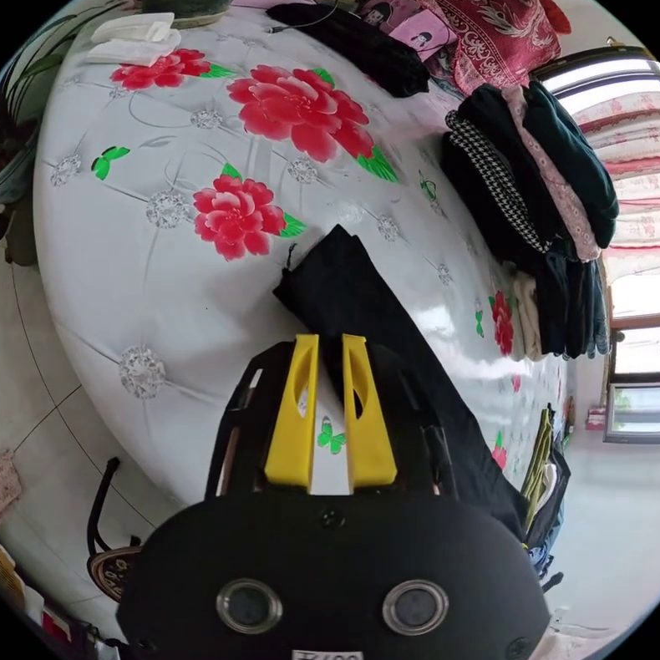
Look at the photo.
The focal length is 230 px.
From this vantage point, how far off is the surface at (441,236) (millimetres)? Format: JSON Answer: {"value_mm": 322}
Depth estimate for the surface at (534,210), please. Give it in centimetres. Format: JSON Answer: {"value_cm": 27.8}
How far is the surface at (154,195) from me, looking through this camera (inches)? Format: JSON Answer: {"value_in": 5.2}
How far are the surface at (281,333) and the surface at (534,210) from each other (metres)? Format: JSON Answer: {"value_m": 0.450}
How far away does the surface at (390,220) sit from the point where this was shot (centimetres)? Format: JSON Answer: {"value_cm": 26.3}
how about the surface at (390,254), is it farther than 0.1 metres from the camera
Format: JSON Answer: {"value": true}
